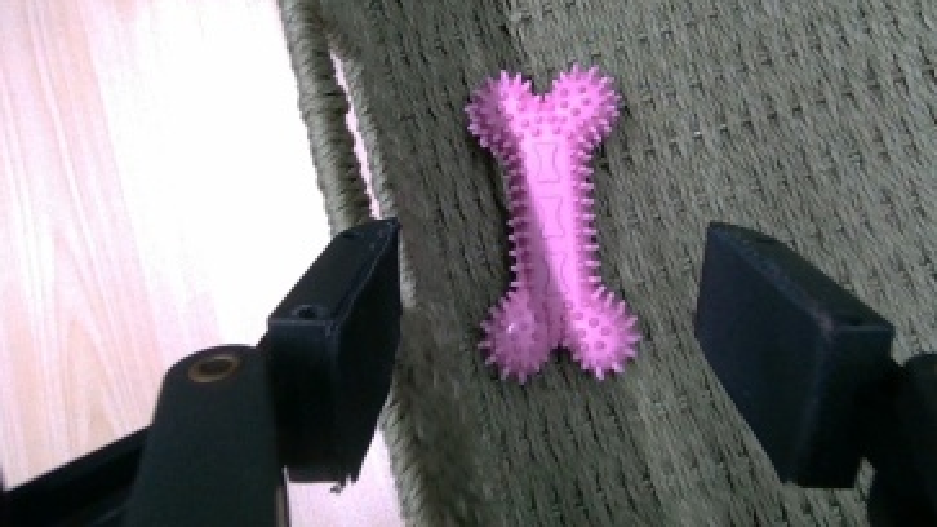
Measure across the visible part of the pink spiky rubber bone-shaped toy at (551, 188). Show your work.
True span ~ 9.3 cm
Endpoints: (546, 95), (560, 346)
Span in the image = sqrt((560 - 546)**2 + (346 - 95)**2) = 251 px
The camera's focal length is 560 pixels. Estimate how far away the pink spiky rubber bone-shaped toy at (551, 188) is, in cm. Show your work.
Distance from the camera = focal length * true span / span in the image = 560 * 9.3 / 251 = 20.7 cm
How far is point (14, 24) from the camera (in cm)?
27.9
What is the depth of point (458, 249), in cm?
23.7
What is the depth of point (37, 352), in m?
0.257
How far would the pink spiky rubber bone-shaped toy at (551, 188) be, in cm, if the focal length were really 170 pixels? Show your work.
Distance from the camera = focal length * true span / span in the image = 170 * 9.3 / 251 = 6.3 cm
